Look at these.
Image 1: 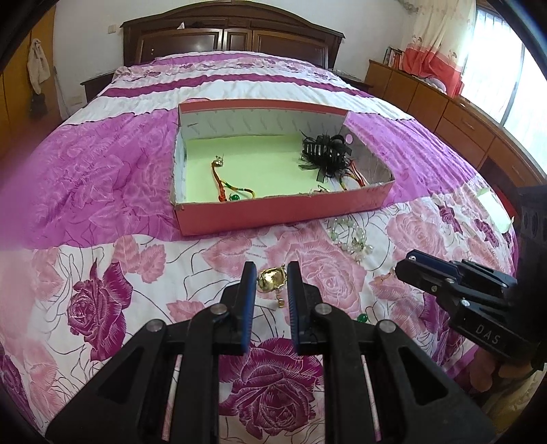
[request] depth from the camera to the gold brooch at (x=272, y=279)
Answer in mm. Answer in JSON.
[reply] {"value_mm": 123}
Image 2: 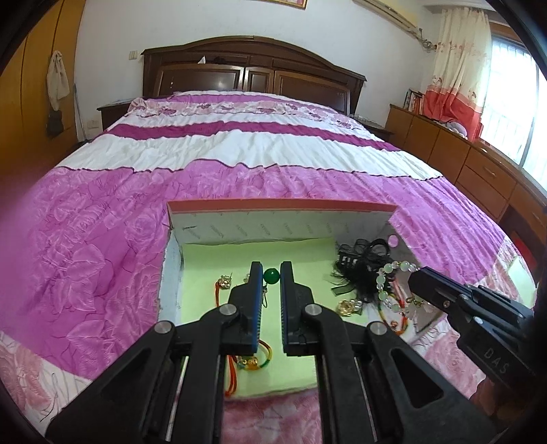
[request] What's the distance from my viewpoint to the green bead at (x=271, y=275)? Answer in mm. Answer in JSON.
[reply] {"value_mm": 124}
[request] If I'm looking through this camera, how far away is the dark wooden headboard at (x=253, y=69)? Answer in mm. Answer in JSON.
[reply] {"value_mm": 1418}
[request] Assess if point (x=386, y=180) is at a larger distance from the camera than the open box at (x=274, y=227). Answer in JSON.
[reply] {"value": true}
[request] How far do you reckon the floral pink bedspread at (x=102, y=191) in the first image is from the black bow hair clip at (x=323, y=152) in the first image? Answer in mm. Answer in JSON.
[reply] {"value_mm": 332}
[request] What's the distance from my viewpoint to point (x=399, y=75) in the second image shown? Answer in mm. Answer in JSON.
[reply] {"value_mm": 1626}
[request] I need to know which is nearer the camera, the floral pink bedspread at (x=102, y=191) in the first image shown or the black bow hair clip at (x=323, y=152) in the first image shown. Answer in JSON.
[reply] {"value": "floral pink bedspread"}
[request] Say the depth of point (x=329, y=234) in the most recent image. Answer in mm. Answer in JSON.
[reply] {"value_mm": 259}
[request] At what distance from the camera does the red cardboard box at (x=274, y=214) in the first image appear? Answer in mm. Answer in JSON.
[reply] {"value_mm": 212}
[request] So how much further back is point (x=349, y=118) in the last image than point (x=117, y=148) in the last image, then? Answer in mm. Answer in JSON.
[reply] {"value_mm": 883}
